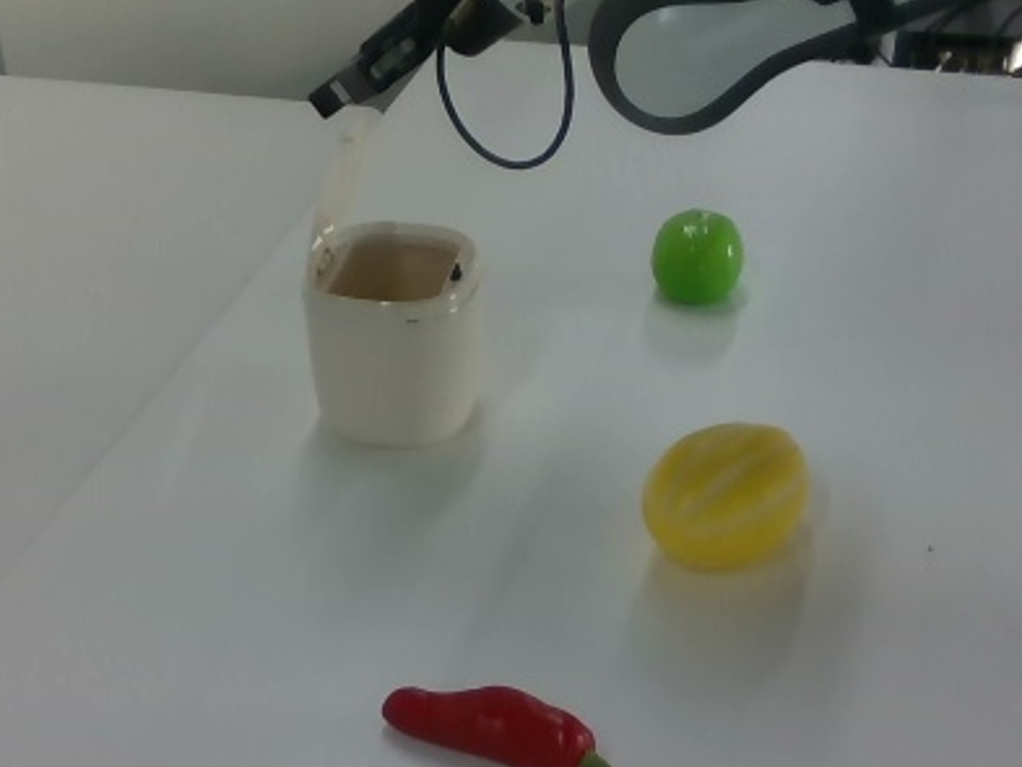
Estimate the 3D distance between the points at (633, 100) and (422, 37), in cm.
18.6
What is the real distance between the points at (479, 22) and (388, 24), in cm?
7.3
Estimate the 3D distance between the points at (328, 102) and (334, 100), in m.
0.007
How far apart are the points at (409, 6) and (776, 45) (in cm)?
29.6
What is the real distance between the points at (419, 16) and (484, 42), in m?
0.047
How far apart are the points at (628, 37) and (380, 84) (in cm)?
20.5
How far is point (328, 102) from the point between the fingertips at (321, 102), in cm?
1.8
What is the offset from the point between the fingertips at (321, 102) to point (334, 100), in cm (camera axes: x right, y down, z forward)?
1.0, 0.3, -2.2
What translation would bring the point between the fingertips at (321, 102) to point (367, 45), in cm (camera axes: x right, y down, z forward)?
3.4, -2.6, -6.1
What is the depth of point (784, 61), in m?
0.901
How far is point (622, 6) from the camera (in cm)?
91.7
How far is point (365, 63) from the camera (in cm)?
105.8
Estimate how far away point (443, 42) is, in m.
1.056
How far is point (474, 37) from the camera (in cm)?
105.1
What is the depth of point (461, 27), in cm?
104.3
